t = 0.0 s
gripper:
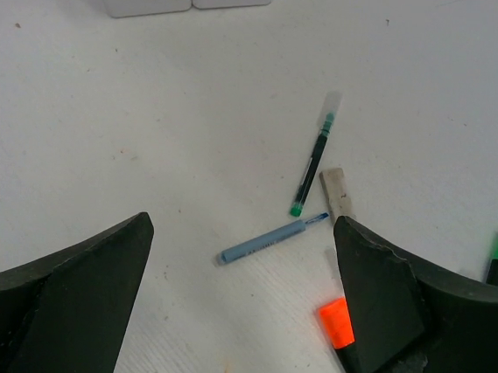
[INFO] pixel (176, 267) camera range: 29.1 centimeters
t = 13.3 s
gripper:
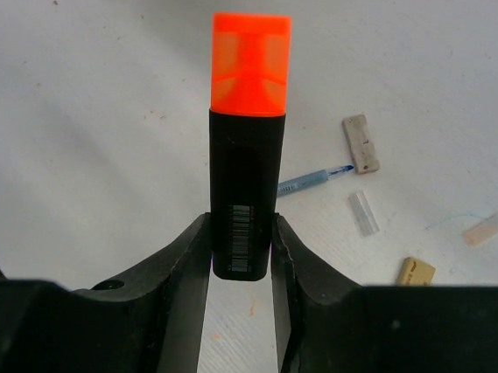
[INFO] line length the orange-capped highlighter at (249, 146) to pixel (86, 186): 25.8 centimeters
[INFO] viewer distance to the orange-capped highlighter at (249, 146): 12.2 centimeters
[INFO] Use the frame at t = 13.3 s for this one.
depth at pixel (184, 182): 32.2 centimeters
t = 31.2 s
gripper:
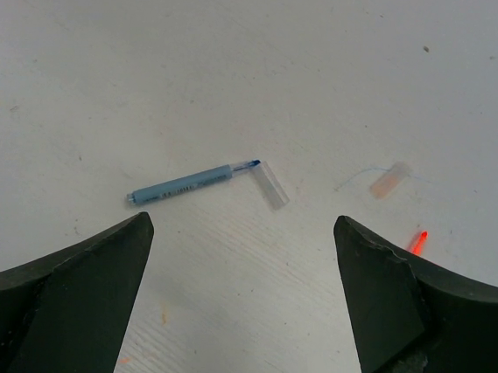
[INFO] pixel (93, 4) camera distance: 30.4 centimeters
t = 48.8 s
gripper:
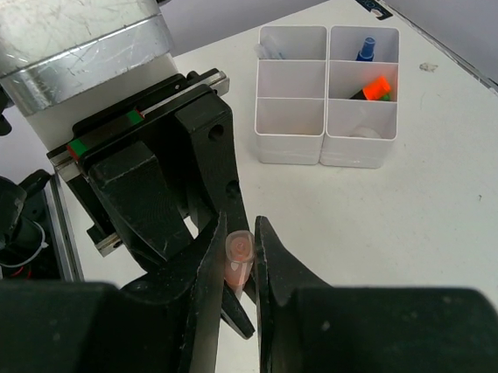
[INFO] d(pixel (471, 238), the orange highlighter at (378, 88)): 23.4 centimeters
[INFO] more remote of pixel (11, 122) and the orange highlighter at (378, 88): pixel (11, 122)
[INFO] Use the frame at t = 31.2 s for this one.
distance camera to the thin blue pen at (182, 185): 26.5 centimeters
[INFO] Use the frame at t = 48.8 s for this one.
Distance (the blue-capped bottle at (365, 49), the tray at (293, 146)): 16.3 centimeters
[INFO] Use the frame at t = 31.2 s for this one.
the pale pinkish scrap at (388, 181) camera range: 29.3 centimeters
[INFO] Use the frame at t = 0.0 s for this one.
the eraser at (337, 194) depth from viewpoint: 31.1 centimeters
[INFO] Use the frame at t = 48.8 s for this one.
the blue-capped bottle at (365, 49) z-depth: 45.7 centimeters
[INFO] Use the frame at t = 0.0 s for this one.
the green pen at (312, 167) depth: 32.4 centimeters
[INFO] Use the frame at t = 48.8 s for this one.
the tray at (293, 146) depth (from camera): 47.4 centimeters
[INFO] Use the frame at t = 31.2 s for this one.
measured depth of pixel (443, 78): 32.8 centimeters
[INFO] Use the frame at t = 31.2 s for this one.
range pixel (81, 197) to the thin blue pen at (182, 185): 7.7 centimeters
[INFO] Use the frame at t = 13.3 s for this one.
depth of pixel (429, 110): 32.2 centimeters
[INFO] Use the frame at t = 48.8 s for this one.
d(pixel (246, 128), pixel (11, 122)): 41.4 centimeters
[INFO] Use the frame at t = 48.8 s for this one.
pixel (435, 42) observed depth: 63.8 centimeters
